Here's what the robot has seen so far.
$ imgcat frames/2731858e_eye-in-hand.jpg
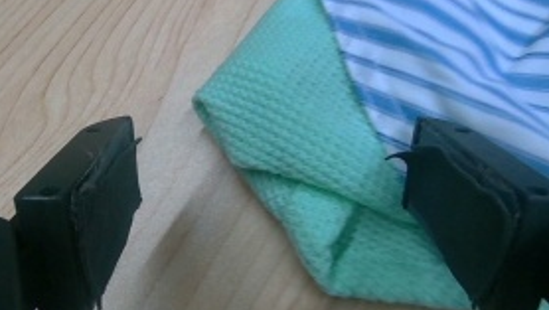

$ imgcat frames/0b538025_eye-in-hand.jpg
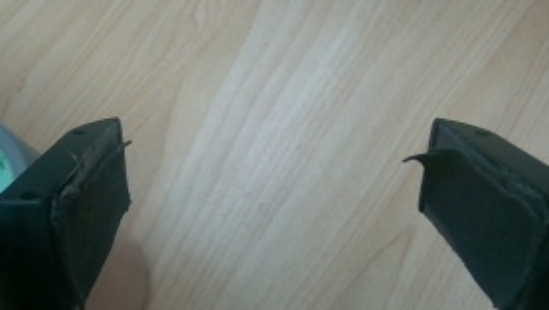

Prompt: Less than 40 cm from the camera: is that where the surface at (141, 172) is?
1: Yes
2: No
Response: 1

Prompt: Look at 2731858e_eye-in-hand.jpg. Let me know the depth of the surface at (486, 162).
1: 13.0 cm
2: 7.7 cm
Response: 2

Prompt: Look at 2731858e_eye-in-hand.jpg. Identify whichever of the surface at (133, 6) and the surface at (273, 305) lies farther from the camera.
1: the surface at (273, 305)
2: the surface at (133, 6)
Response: 2

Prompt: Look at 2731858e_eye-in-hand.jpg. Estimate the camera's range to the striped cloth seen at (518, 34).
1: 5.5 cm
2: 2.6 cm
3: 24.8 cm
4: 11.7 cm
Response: 4

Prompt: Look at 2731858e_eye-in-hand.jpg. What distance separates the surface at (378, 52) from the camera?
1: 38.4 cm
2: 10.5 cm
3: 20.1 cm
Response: 2

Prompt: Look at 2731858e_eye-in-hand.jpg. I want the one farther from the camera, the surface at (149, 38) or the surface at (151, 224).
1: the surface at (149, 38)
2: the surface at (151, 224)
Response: 1

